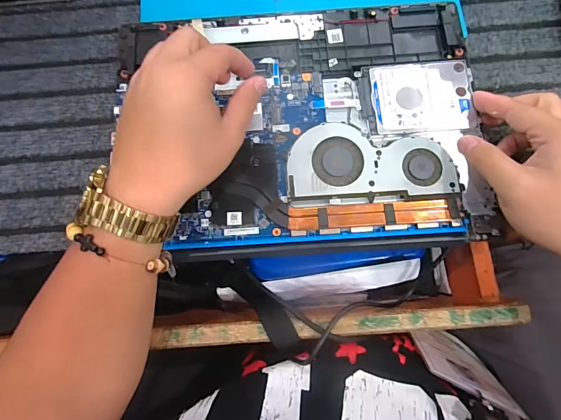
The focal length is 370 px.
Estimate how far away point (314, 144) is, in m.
0.350
